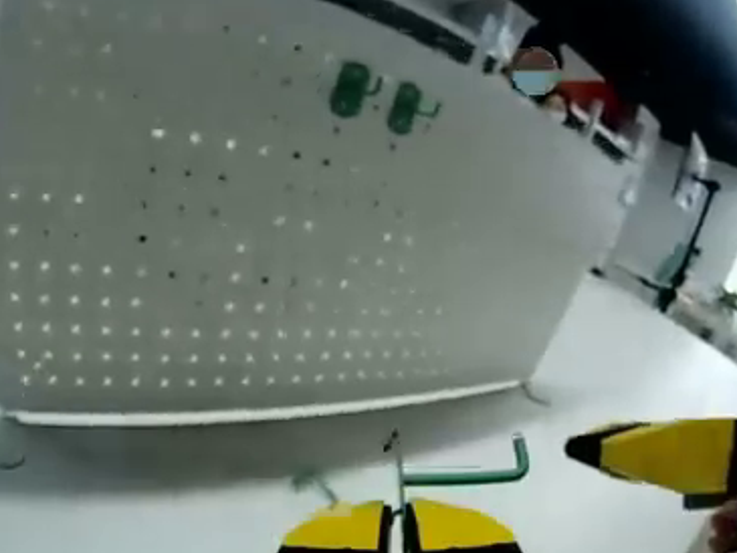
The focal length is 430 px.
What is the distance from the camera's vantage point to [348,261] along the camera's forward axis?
0.38 meters

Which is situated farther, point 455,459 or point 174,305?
point 455,459

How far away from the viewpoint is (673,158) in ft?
13.85

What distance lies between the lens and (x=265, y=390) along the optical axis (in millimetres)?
397

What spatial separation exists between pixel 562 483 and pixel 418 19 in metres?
2.69

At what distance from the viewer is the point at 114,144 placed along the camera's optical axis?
0.24 m

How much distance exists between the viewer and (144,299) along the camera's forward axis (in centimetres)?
29.9

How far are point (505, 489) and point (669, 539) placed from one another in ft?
0.80

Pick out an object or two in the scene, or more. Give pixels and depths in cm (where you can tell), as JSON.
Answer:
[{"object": "pegboard", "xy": [243, 241], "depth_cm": 32.1}, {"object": "hook", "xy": [469, 477]}]

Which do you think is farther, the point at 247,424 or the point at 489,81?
the point at 247,424

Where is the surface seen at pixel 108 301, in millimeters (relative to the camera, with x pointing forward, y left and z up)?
(284, 199, -17)

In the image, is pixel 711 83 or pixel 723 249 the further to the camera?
pixel 723 249

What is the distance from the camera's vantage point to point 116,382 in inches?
12.33

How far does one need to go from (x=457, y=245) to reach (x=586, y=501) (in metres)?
0.34

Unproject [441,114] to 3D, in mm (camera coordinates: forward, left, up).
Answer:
(350, -61, 141)

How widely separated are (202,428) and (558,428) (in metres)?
0.47

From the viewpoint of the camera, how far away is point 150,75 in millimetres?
232

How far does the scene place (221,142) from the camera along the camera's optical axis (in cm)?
27.8
